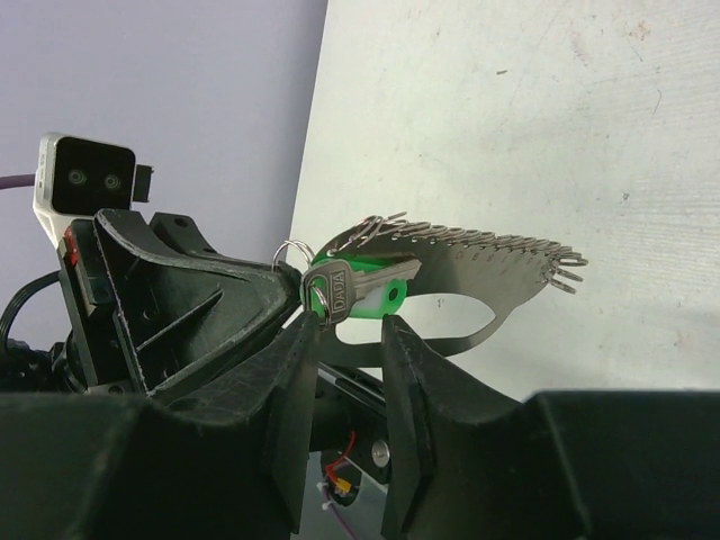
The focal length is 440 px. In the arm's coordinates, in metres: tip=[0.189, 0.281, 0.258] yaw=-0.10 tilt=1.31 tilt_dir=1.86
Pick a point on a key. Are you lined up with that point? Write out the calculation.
Key: at (343, 286)
Spot straight below the gripper: (666, 348)
Offset right in the image ≈ -0.005 m
Offset up in the image ≈ 0.014 m
Image right, in the arm's axes = (cos(yaw), sin(yaw)) = (cos(-0.10), sin(-0.10)) = (0.995, -0.100)
Image up, in the arm's axes = (-sin(yaw), cos(yaw)) = (0.100, 0.995)
Move = offset right × image right + offset up × image up = -0.005 × (0.995, -0.100) + 0.014 × (0.100, 0.995) = (-0.004, 0.014) m
Target = tip + move = (0.189, 0.281) + (-0.004, 0.014) = (0.185, 0.295) m
Distance to move = √((-0.004)² + 0.014²) = 0.015 m
Lined up (within 0.02 m)? 0.015 < 0.02, so yes
